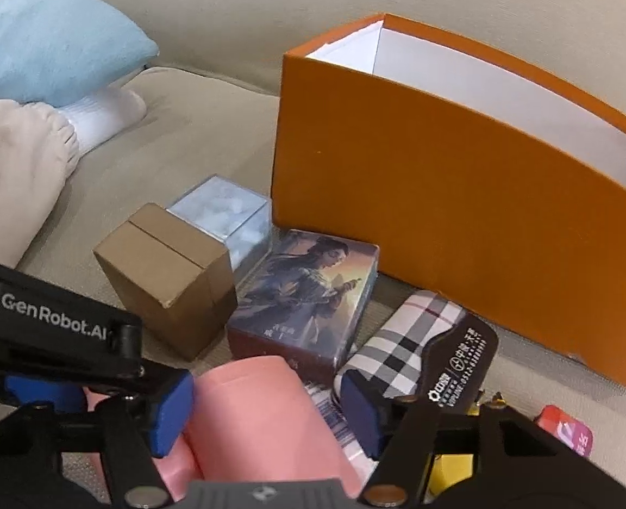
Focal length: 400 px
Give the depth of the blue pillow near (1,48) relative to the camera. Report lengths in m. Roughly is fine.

0.25 meters

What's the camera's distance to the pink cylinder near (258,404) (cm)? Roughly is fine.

15 centimeters

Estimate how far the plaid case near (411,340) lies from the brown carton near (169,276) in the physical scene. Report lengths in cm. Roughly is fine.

12 centimeters

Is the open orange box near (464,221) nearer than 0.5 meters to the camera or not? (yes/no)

yes

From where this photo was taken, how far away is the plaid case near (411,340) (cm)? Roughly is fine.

19 centimeters

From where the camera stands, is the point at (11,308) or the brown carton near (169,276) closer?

the point at (11,308)

